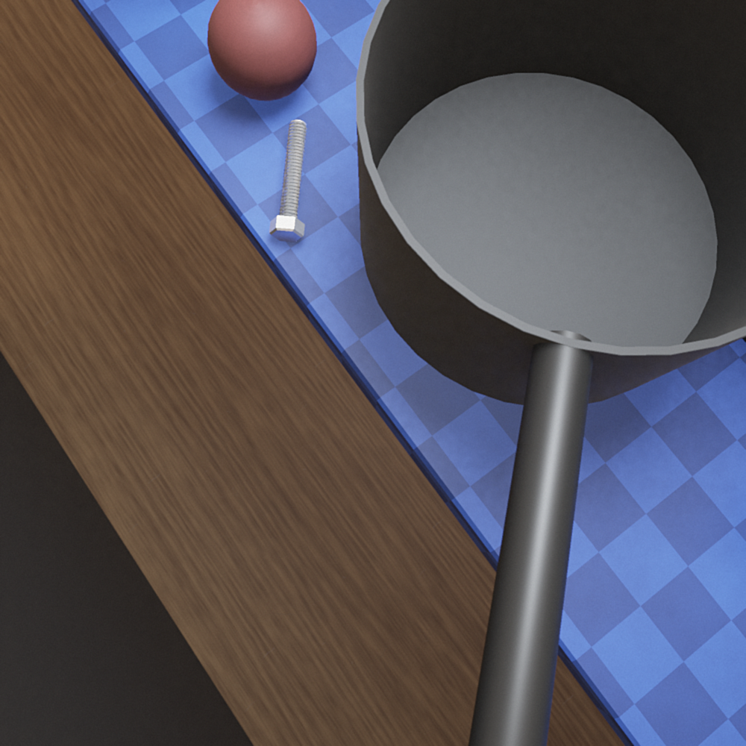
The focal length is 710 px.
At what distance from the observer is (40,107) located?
4.043 feet

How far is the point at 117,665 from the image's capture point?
0.759 metres

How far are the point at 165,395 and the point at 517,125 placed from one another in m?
0.855

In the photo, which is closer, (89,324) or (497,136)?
(497,136)

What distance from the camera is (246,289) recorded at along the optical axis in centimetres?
116.6

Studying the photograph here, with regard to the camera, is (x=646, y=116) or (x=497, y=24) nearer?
(x=497, y=24)

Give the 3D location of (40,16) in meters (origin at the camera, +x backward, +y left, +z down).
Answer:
(-1.275, 0.598, -0.642)

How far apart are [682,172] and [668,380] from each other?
4.59 inches

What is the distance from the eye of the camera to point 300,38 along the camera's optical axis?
1.156ft

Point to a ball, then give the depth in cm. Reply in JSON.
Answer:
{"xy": [262, 46], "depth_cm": 34.5}

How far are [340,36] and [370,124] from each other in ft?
0.379

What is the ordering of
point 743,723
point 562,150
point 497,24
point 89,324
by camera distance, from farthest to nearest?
point 89,324
point 562,150
point 497,24
point 743,723

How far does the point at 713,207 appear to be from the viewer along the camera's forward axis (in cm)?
38.1

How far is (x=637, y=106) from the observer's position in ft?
1.298

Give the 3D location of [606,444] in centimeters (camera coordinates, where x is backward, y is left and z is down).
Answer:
(-35.5, -11.7, 3.6)

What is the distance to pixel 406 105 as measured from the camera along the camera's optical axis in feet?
1.218

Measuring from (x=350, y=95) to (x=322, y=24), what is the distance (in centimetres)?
4.9

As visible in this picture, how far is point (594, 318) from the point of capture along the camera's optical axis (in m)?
0.366
